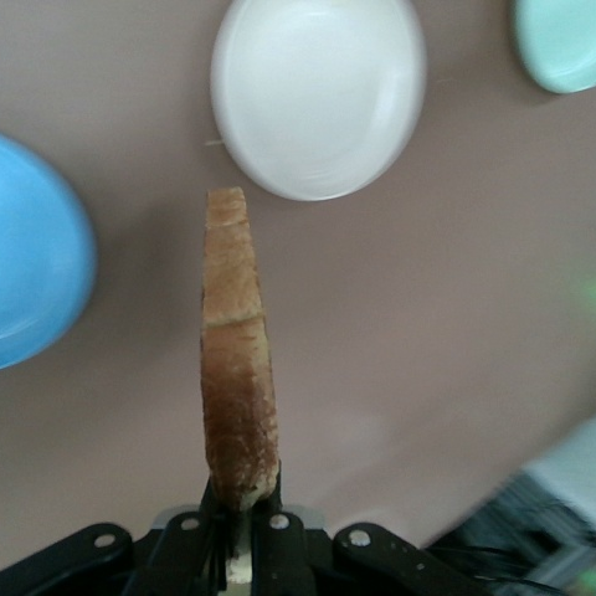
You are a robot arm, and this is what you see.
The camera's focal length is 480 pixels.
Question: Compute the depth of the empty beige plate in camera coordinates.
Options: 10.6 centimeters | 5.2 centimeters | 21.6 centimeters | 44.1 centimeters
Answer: 44.1 centimeters

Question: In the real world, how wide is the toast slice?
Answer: 1.7 centimeters

